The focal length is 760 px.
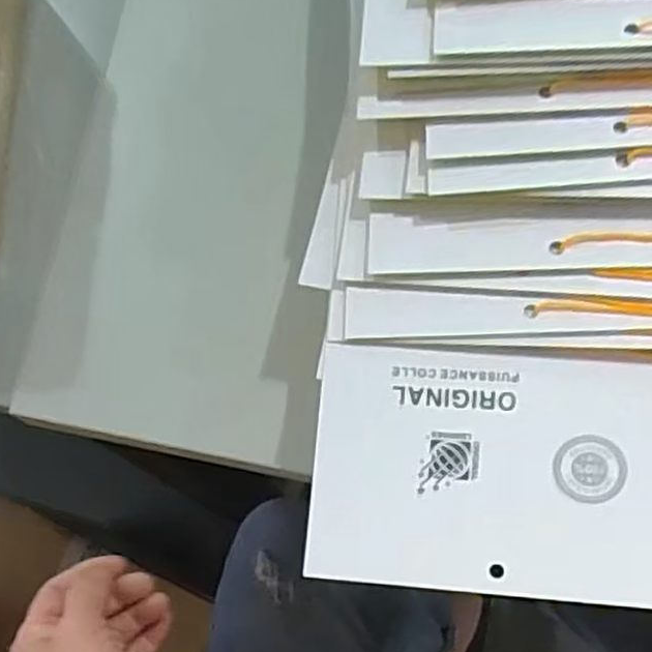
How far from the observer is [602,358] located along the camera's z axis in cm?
32.7

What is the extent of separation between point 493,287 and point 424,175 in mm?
55

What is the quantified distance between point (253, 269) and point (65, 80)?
0.500 ft

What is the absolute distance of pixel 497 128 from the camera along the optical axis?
0.348 m

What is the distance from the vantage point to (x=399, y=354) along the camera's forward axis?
13.13 inches

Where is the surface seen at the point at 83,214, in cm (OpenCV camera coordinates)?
(-13.0, -5.6, 41.7)

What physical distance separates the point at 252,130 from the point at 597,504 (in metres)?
0.256

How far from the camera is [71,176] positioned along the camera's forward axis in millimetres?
427

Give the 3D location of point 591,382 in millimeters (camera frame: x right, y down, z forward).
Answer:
(108, 26, 324)

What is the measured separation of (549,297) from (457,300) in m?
0.037

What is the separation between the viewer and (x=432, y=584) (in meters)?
0.293

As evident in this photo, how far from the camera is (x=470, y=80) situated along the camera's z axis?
1.143ft

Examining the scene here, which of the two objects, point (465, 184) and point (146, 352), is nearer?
point (465, 184)

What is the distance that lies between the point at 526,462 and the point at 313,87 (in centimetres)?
23.1

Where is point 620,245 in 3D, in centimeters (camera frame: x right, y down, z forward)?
(11.8, -2.8, 33.3)

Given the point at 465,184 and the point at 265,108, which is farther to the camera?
the point at 265,108

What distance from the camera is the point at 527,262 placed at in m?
0.336

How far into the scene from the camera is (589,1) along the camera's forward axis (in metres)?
0.349

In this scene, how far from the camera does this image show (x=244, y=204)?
0.413m

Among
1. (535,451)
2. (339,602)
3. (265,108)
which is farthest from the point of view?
(339,602)

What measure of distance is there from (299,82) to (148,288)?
0.440ft

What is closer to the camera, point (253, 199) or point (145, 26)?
point (253, 199)

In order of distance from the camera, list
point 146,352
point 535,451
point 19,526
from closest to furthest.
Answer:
point 535,451 < point 146,352 < point 19,526
